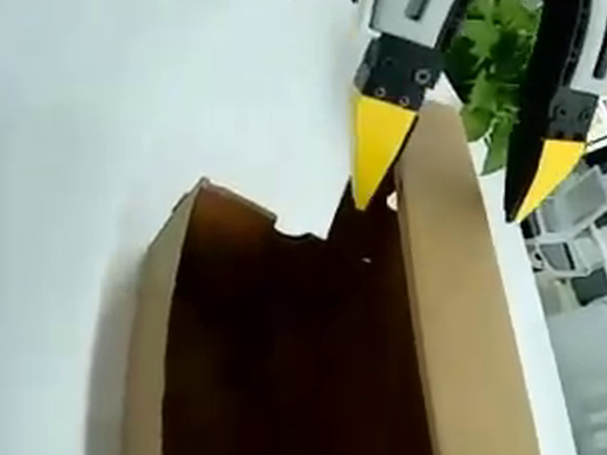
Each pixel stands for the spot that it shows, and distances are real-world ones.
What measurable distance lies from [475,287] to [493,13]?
1.910 ft

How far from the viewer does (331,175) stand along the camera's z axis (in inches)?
20.83

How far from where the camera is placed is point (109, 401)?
0.795 ft

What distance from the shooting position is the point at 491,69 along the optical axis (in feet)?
1.83

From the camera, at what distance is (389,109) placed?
0.456 feet

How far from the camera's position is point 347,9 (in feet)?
2.75

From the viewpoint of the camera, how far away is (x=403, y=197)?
0.16 meters

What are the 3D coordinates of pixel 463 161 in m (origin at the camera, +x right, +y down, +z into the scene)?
(0.069, -0.031, 0.180)

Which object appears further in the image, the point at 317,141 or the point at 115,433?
the point at 317,141

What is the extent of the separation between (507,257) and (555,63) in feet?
2.75

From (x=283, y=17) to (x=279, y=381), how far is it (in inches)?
21.75

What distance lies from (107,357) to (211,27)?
405 millimetres

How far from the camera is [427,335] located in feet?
0.40

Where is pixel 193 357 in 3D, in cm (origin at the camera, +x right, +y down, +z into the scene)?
(-8.5, 8.8, 29.6)

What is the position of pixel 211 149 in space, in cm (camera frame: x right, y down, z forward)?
(-9.5, -7.9, 41.1)

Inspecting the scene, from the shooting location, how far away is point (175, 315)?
304 mm

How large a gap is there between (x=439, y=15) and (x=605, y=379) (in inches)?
39.61

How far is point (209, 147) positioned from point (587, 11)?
1.145 ft

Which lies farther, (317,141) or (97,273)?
(317,141)

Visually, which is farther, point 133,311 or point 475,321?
point 133,311

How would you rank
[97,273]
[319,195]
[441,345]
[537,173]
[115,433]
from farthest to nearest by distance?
[319,195]
[97,273]
[115,433]
[537,173]
[441,345]

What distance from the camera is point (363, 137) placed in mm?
147

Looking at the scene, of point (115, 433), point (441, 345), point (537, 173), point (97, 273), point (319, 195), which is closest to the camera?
point (441, 345)
